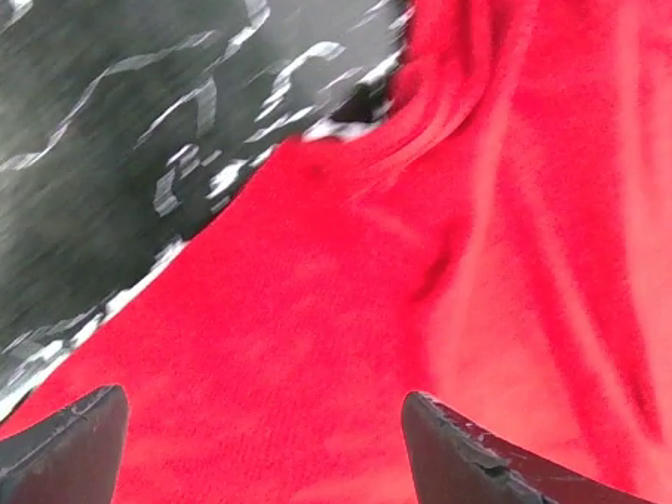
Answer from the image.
* **TCP advance needed to reach the red cloth @ column 522, row 252 (cm):** 13.2
* **the red cloth @ column 522, row 252 side relative to gripper (left/right):** right
